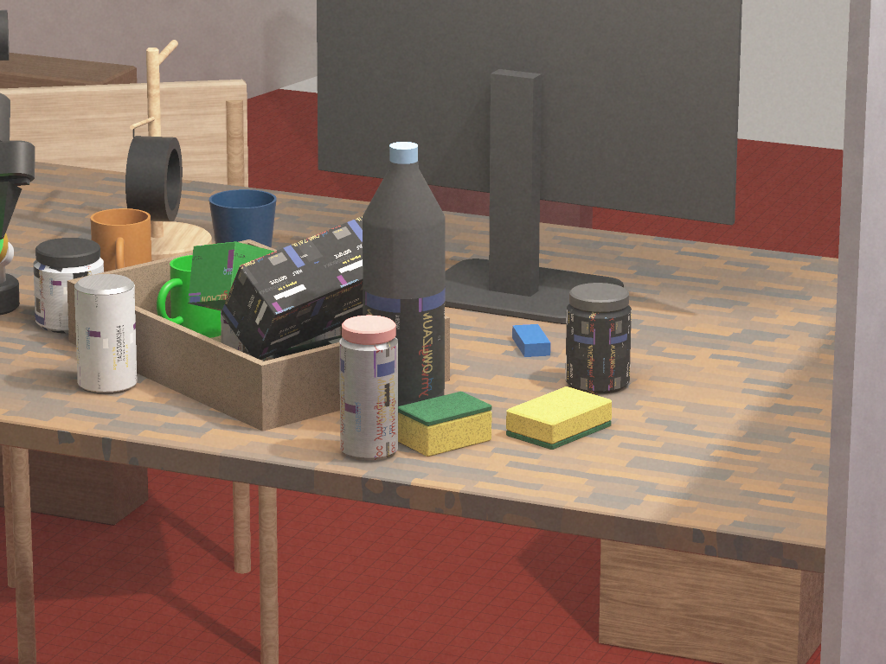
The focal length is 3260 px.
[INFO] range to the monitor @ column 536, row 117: 12.7 feet.
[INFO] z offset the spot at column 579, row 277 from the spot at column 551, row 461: 1.9 feet.
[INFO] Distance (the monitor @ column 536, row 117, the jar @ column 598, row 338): 1.2 feet.
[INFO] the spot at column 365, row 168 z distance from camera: 13.1 feet.
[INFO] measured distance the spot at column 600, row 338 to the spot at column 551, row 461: 0.7 feet.
